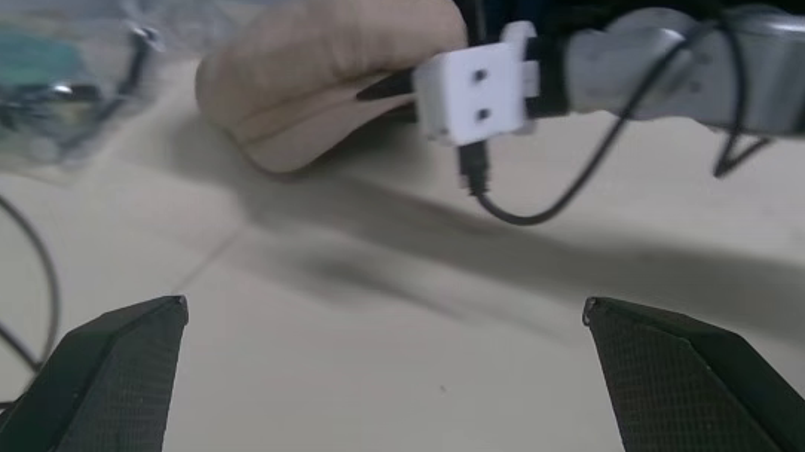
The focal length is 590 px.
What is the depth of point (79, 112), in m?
0.512
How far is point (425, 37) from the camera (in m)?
0.407
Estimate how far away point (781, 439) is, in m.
0.060
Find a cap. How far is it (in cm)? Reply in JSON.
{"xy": [333, 57], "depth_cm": 40.9}
